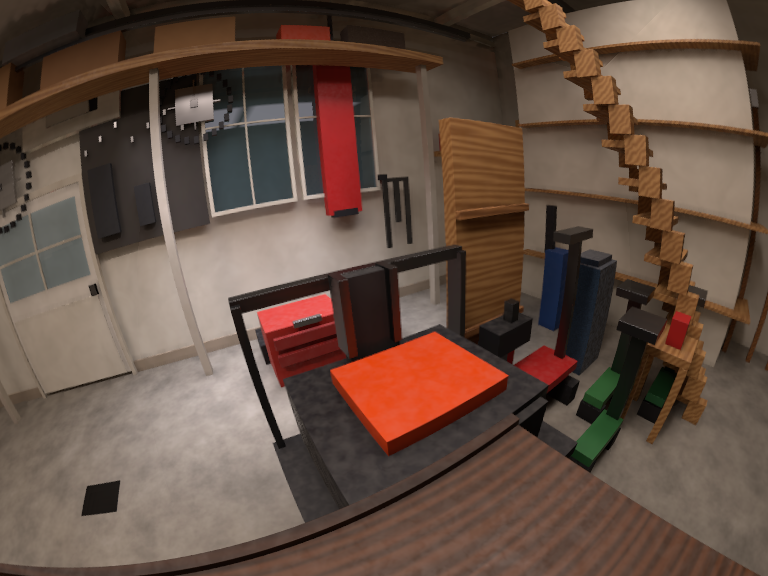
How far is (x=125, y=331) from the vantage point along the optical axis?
8.637ft

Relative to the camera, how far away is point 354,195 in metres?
3.395

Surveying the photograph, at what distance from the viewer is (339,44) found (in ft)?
7.698

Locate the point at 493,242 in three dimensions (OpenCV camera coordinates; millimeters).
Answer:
(728, -303, 1989)

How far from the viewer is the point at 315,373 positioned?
51.35 inches

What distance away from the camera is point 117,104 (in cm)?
188.3

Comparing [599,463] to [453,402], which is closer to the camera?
[453,402]

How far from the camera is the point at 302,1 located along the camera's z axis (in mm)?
2200

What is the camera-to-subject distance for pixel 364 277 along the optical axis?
1.253 m

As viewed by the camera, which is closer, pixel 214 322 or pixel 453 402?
pixel 453 402

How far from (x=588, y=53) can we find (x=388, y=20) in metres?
2.337

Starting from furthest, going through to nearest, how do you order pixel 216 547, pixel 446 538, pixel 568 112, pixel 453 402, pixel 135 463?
pixel 568 112
pixel 135 463
pixel 216 547
pixel 453 402
pixel 446 538

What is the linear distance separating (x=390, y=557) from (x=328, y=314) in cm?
215.1

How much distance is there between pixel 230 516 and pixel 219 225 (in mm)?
2691

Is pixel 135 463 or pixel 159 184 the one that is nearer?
pixel 135 463

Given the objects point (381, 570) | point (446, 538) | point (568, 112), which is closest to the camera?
point (381, 570)

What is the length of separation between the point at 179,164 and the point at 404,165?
2.681m

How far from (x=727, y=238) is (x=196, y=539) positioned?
14.847 feet

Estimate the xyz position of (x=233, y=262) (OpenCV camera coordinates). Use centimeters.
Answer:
(-162.8, -27.6, 312.8)

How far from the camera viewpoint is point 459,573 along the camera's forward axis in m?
0.487

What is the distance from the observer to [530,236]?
3.724 m

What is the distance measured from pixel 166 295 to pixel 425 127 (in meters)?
3.404

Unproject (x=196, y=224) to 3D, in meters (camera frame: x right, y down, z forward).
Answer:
(-1.883, -0.638, 2.726)
